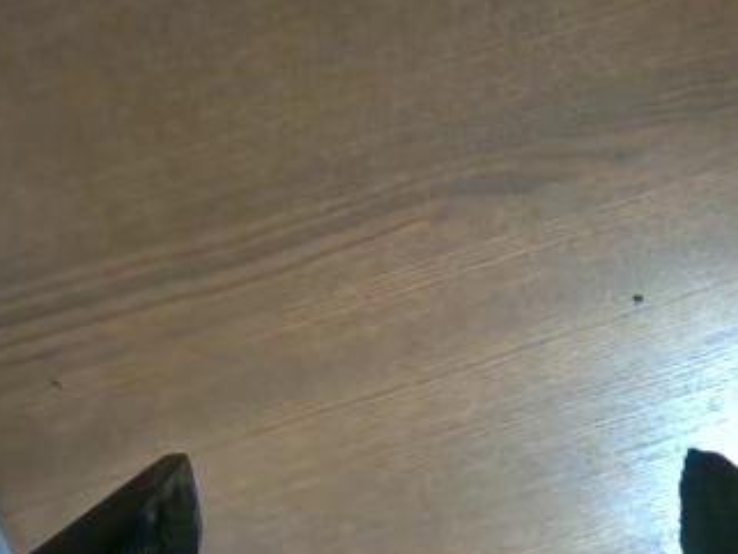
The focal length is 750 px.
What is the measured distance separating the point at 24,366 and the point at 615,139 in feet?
0.984

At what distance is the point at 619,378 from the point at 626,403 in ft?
0.044

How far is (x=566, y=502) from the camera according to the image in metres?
0.374

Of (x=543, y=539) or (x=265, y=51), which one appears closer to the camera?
(x=265, y=51)

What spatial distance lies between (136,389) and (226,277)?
0.069 metres

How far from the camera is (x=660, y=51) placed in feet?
1.118

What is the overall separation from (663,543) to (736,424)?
2.80 inches

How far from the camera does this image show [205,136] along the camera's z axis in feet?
1.145

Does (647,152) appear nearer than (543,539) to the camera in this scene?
Yes

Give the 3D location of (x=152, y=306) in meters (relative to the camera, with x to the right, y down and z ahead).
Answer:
(-0.101, 0.013, 0.361)

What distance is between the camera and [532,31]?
34.0cm

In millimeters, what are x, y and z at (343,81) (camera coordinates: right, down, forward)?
(-11, -91, 345)

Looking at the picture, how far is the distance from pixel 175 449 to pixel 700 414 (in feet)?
0.845

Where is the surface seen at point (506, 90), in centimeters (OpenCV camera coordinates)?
(6.6, -8.8, 34.4)

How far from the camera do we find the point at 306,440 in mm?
370

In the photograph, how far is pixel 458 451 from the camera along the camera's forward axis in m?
0.370

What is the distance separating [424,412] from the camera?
36.8 centimetres

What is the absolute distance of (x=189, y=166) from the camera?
351 mm

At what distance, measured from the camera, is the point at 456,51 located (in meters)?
0.342

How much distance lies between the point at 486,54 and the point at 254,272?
15.0 centimetres
